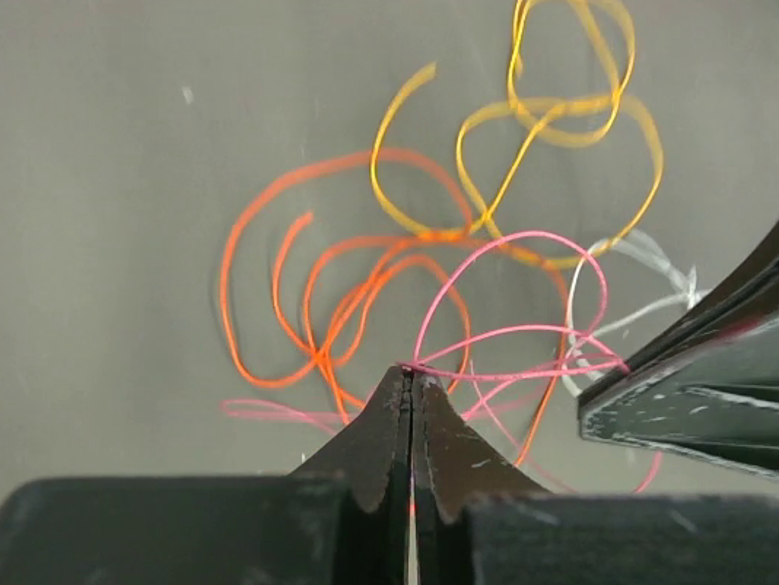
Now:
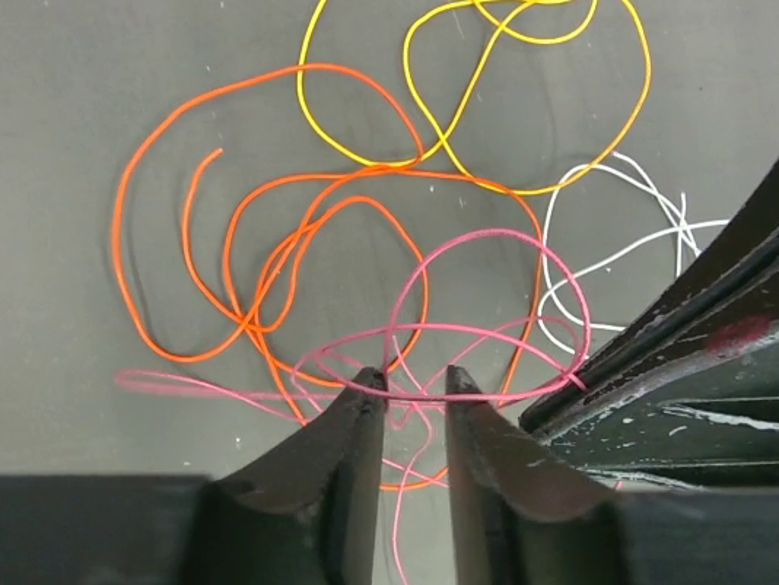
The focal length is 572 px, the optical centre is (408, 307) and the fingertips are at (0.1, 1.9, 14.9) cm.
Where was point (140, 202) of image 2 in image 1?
[242, 256]
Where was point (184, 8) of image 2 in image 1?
[288, 105]
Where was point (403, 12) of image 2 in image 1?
[459, 113]
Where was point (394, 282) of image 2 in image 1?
[443, 330]
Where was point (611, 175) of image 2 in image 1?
[629, 249]
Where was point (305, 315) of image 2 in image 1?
[369, 353]
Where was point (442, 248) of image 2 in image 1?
[484, 304]
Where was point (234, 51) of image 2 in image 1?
[324, 140]
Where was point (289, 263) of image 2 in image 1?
[359, 309]
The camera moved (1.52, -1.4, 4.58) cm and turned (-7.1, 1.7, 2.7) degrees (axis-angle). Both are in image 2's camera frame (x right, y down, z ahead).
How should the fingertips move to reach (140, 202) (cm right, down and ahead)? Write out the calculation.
In image 1: (242, 256)
Lens distortion: small
Corrected for the turn = (242, 256) rotated by (7.1, -1.7, -2.7) degrees = (216, 191)
Parallax in x = 216 - 140 = 76 px
Pixels from centre = 216 - 408 = -192 px
Depth = (focal length × move right - pixels from centre × move ahead) / parallax = (572 × 1.52 - (-192) × 4.58) / 76 = (869.44 - (-879.36)) / 76 = 1748.8 / 76 = 23.0 cm
Right of the camera = (x - centre x) × depth / focal length = (140 - 408) × 23.0 / 572 = -10.8 cm
Down from the camera = (y - centre y) × depth / focal length = (202 - 307) × 23.0 / 572 = -4.2 cm
From the fingertips = (right, down, depth) - fingertips = (-10.8, -4.2, 23.0) - (0.1, 1.9, 14.9) = (-10.9, -6.1, 8.1) cm
Would closing now pinch that exact spot? no
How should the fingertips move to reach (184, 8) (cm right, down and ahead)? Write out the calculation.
In image 1: (288, 105)
Lens distortion: small
Corrected for the turn = (288, 105) rotated by (7.1, -1.7, -2.7) degrees = (251, 26)
Parallax in x = 251 - 184 = 67 px
Pixels from centre = 251 - 408 = -157 px
Depth = (focal length × move right - pixels from centre × move ahead) / parallax = (572 × 1.52 - (-157) × 4.58) / 67 = (869.44 - (-719.06)) / 67 = 1588.5 / 67 = 23.7 cm
Right of the camera ≈ -9.4 cm
Down from the camera ≈ -12.6 cm
From the fingertips = (right, down, depth) - fingertips = (-9.4, -12.6, 23.7) - (0.1, 1.9, 14.9) = (-9.5, -14.5, 8.8) cm
Would closing now pinch that exact spot? no
